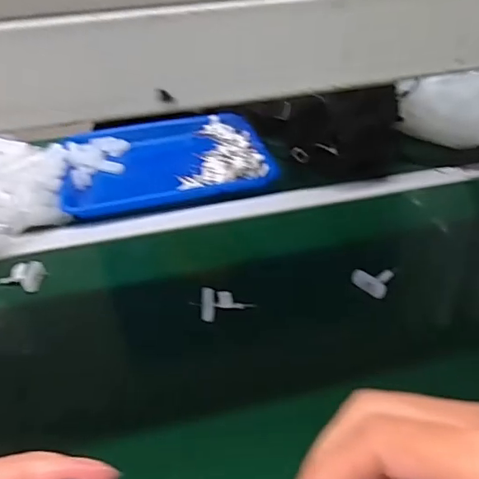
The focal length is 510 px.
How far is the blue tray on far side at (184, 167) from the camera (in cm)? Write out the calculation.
Endpoints: (60, 197), (277, 162)
Physical span ≈ 36.7 cm
Span in the image = √((277 − 60)² + (197 − 162)²) = 220 px
Depth = focal length × physical span ÷ span in the image = 510 × 36.7 ÷ 220 = 85.1 cm
